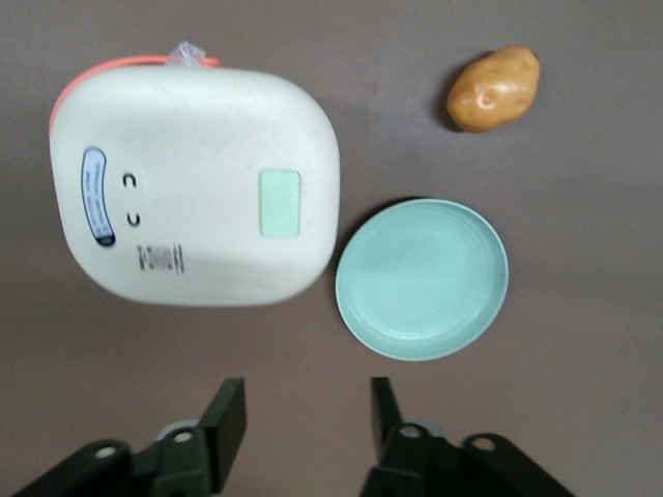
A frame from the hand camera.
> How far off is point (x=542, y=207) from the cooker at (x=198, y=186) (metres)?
~0.385 m
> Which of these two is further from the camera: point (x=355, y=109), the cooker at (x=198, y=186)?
Point (x=355, y=109)
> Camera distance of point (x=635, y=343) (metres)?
~0.516 m
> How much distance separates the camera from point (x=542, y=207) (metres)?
~0.458 m
